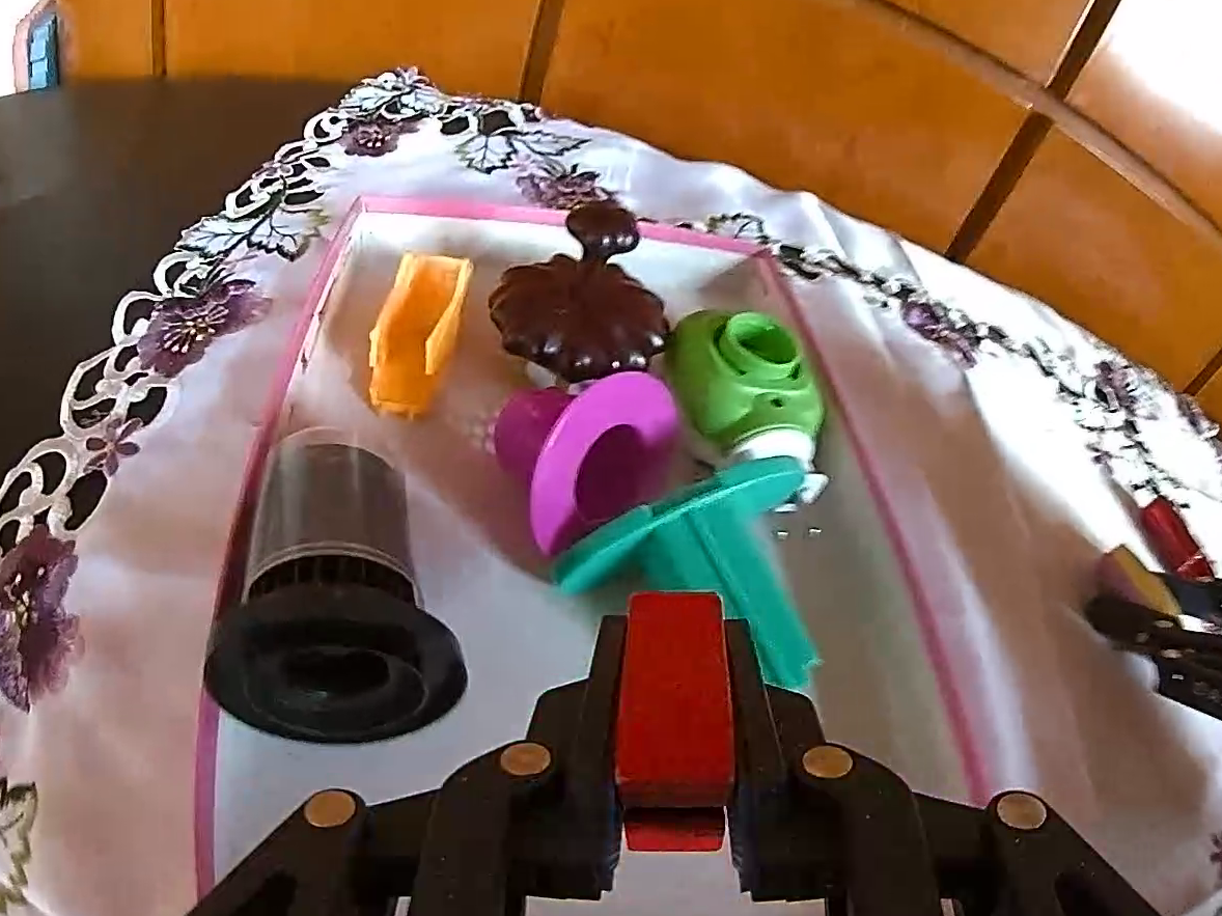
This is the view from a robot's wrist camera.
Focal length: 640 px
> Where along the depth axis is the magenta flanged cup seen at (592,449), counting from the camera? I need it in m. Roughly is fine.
Its depth is about 0.18 m.
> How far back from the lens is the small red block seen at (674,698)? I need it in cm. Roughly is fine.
The small red block seen at (674,698) sits about 9 cm away.
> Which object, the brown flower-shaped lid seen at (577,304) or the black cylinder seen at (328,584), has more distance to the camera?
The brown flower-shaped lid is deeper.
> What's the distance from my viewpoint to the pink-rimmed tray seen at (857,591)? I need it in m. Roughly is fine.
The pink-rimmed tray seen at (857,591) sits about 0.20 m away.
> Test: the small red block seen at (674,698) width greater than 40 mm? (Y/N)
N
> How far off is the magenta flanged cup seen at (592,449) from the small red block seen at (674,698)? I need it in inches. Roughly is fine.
I'd say 4 in.
